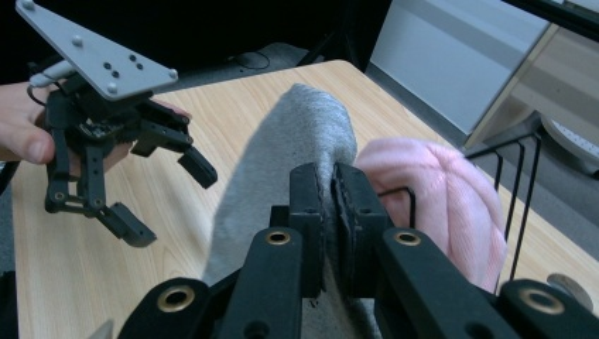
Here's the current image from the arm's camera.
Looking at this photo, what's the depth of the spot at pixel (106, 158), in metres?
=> 0.259 m
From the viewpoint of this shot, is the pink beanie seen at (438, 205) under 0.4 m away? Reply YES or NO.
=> YES
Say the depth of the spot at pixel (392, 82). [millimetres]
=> 1719 mm
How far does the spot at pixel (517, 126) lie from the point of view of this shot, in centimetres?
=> 167.7 cm
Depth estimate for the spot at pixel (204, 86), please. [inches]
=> 21.2 in
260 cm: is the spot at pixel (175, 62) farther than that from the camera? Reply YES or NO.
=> NO
